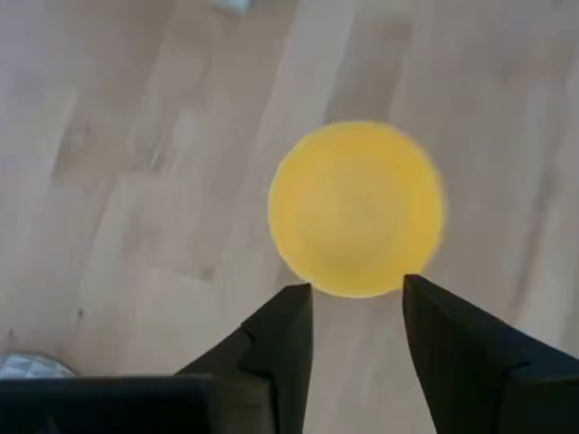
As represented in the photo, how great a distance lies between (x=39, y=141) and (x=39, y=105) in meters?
0.028

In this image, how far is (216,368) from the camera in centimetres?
6.1

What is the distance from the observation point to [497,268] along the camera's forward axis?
0.299 m

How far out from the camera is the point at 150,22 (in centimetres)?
31.7

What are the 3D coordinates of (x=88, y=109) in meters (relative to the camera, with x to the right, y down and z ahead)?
(-0.154, -0.083, 0.312)

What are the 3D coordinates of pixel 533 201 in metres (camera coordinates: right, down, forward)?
(0.199, -0.012, 0.303)

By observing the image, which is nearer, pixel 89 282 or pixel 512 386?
pixel 512 386

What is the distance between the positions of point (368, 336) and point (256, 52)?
241 mm

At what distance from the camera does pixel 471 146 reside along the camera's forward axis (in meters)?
0.307

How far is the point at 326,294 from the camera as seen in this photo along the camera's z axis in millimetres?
300

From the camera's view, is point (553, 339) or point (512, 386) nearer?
point (512, 386)

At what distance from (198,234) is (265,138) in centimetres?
9.1

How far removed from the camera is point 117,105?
312mm

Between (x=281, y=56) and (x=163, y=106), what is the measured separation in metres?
0.101

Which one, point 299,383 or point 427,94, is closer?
point 299,383

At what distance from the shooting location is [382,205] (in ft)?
0.978

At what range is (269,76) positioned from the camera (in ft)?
1.028

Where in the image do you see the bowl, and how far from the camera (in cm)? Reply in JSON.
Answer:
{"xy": [356, 207], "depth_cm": 30.1}
